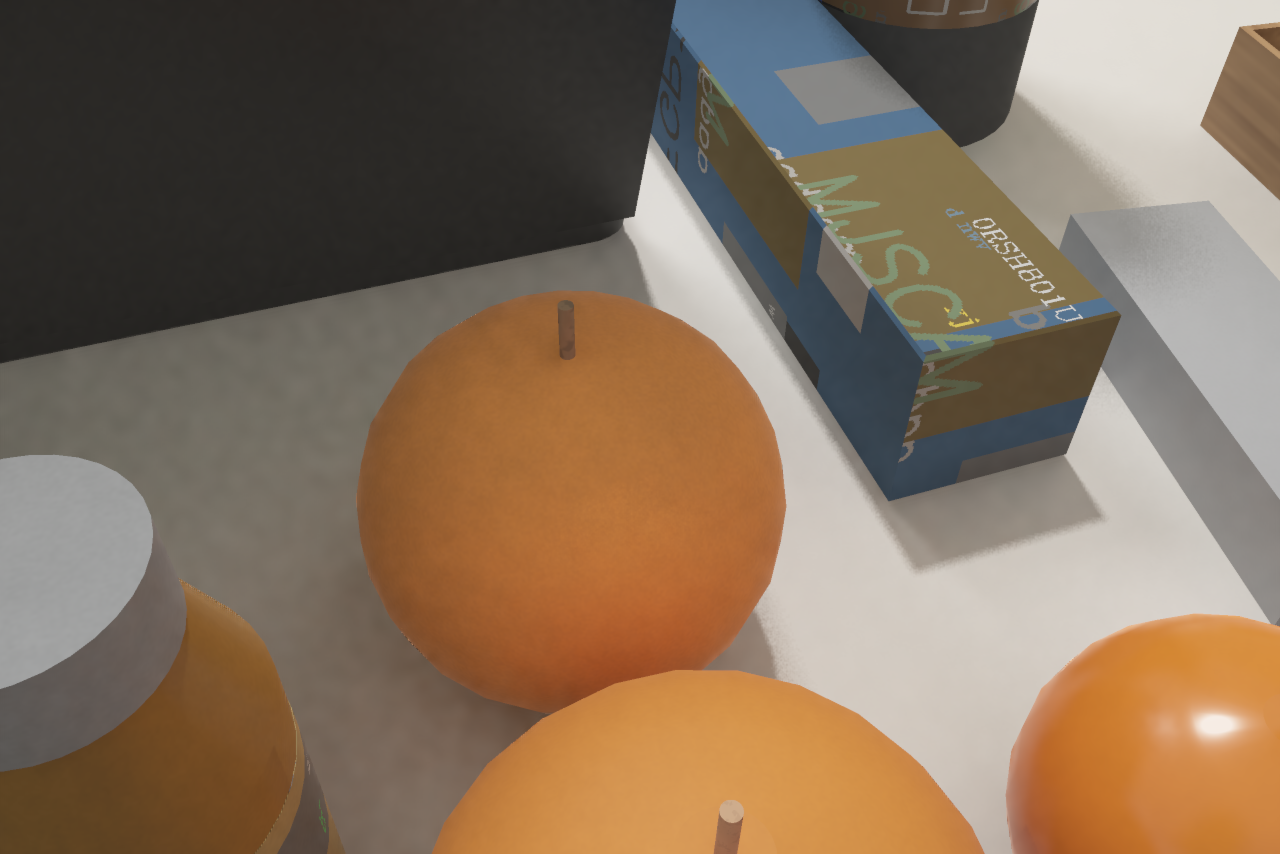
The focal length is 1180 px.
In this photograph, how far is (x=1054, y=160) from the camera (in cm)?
35.6

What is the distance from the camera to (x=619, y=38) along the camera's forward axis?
0.842 feet

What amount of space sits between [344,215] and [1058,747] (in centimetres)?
19.5

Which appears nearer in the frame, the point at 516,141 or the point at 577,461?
the point at 577,461

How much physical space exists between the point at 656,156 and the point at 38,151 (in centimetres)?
17.6

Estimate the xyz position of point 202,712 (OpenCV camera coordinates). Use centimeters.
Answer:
(-4.7, 3.1, 12.8)

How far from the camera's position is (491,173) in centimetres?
28.3

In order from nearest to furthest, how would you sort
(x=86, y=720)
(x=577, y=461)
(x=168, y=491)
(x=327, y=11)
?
(x=86, y=720), (x=577, y=461), (x=327, y=11), (x=168, y=491)

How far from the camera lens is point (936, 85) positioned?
34.1cm

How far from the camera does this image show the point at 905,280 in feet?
0.805

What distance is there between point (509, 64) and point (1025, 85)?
207 millimetres

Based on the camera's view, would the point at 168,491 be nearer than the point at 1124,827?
No

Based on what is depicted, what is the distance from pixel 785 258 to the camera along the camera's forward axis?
0.283m

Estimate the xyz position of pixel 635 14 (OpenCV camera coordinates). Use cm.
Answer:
(-0.1, -8.8, 25.2)

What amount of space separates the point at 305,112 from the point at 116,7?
45mm

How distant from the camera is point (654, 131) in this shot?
1.173 ft

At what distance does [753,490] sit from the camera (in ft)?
0.625
